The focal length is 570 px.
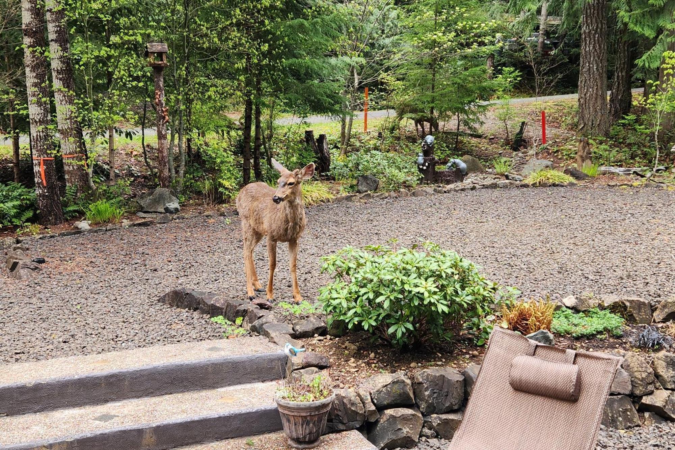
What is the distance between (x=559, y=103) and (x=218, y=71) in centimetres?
1286

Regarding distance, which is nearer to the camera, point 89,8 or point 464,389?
point 464,389

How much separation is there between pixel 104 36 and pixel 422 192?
6.85m

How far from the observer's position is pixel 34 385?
12.8ft

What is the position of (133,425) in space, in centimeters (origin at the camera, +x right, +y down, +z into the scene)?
(-128, 126, 356)

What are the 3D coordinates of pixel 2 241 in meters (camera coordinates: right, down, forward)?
(-5.15, 0.25, 8.74)

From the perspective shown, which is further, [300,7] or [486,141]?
[486,141]

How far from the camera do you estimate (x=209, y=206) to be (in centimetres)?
1080

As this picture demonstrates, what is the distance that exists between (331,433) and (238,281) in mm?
3059

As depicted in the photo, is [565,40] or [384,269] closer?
[384,269]

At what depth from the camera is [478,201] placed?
1041 centimetres

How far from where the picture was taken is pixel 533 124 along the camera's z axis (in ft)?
57.9

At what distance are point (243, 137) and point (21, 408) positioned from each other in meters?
8.60

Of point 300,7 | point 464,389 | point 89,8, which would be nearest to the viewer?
point 464,389

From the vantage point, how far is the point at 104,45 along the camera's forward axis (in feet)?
34.8

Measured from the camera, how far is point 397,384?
3.95 metres

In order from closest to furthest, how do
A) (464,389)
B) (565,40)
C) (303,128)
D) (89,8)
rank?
(464,389), (89,8), (303,128), (565,40)

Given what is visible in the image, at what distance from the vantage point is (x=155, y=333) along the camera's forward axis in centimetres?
519

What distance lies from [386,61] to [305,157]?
11.7 feet

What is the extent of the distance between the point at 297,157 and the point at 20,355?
8.52m

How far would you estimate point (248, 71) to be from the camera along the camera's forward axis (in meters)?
11.0

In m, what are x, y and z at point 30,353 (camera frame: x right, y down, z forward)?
(-2.59, 1.08, 4.79)

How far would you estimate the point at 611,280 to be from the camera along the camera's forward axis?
19.6 ft
